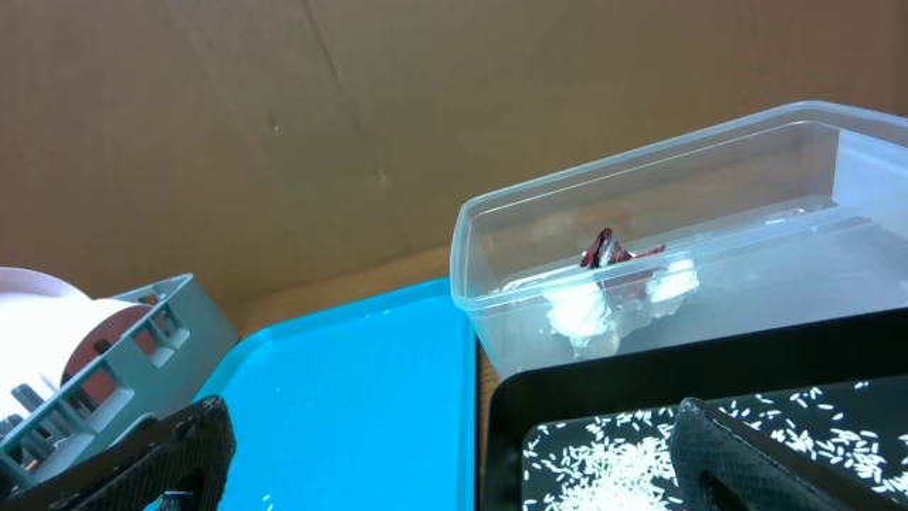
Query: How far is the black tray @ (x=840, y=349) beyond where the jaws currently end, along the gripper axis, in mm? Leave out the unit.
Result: 145
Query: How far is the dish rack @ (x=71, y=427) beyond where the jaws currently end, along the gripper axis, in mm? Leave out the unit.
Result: 217
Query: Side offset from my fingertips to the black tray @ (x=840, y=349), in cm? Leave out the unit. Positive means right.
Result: 22.3
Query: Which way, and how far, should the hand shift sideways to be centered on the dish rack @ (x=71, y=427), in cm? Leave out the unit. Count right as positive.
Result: -32.3
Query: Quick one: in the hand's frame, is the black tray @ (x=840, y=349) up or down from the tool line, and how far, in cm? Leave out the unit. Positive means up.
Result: -8.8
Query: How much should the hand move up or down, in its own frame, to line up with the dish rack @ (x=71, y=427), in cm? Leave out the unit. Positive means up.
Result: -22.4
